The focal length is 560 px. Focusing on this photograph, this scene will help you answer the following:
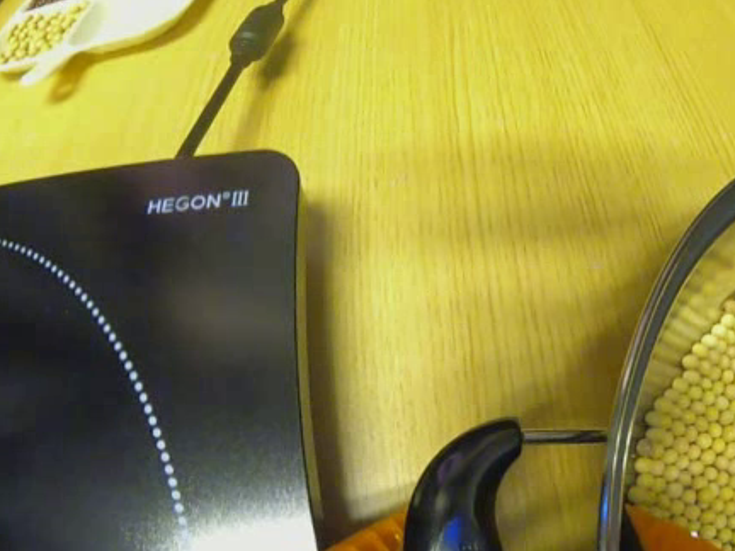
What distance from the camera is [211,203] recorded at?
163 millimetres

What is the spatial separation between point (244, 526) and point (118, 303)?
78 mm

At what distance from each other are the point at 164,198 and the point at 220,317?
51 mm

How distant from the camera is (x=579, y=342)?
188 mm

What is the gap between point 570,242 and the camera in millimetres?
206

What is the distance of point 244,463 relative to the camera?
0.129 m

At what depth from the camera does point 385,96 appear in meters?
0.243

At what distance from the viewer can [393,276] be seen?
203 mm

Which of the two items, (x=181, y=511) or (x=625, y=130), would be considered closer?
(x=181, y=511)

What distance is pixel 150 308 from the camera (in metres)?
0.149

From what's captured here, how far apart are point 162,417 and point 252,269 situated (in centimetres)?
5.3

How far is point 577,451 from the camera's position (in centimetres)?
16.8

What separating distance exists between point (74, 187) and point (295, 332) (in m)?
0.104

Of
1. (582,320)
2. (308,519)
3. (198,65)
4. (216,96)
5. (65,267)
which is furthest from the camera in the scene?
(198,65)

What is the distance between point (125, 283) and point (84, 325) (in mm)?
19

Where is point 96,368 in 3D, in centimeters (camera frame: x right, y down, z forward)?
(-8.1, 2.8, 14.3)

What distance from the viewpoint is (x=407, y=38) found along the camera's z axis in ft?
0.857

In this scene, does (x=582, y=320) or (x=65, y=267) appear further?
(x=582, y=320)

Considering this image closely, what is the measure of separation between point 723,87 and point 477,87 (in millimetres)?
151

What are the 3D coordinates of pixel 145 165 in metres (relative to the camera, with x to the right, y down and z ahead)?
(-0.078, -0.041, 0.172)

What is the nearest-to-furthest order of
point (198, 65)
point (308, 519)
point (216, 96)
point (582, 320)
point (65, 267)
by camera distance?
1. point (308, 519)
2. point (65, 267)
3. point (582, 320)
4. point (216, 96)
5. point (198, 65)

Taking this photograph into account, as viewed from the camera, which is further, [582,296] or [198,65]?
[198,65]

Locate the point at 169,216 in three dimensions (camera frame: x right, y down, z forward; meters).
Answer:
(-0.063, -0.020, 0.162)
